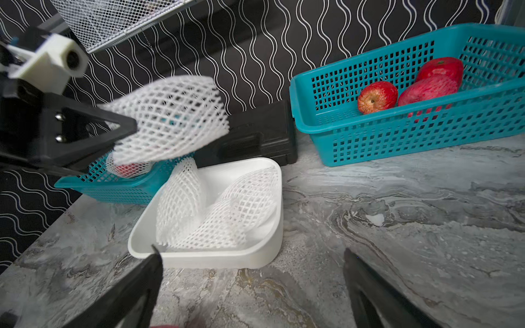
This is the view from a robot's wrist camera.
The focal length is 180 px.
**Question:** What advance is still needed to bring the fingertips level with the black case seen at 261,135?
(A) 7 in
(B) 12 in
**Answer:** B

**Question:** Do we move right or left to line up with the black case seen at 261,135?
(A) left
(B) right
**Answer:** B

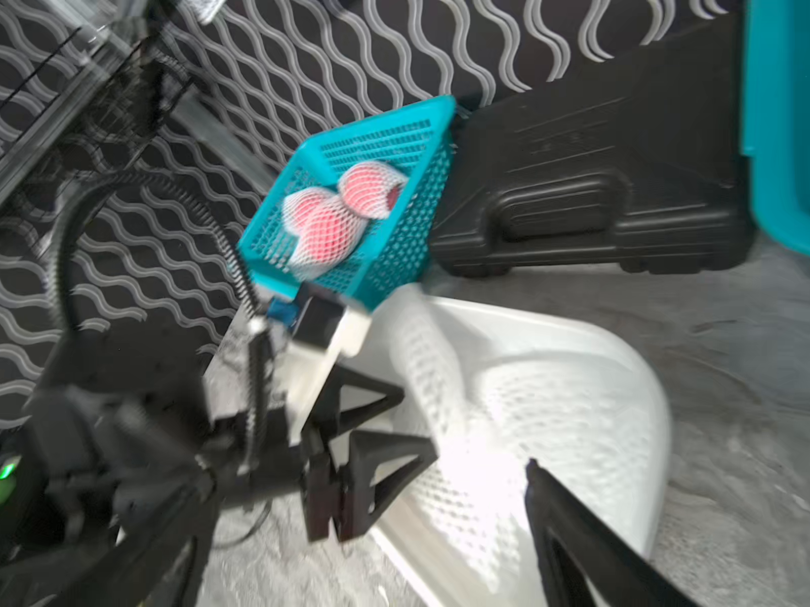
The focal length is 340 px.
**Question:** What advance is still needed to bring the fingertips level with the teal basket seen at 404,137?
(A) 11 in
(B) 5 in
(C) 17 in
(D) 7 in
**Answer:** C

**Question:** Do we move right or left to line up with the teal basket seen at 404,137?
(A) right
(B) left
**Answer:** A

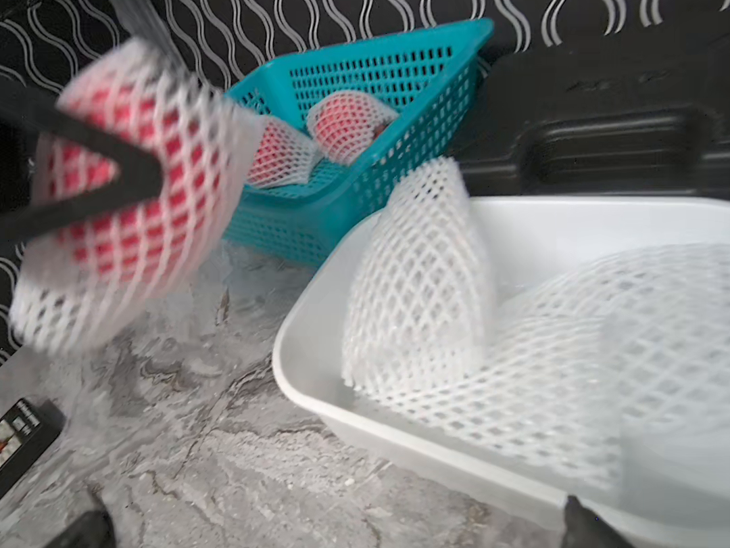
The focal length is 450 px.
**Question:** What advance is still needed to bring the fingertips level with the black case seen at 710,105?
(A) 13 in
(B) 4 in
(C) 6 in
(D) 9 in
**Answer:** D

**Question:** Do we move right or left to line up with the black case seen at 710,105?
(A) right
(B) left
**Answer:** A

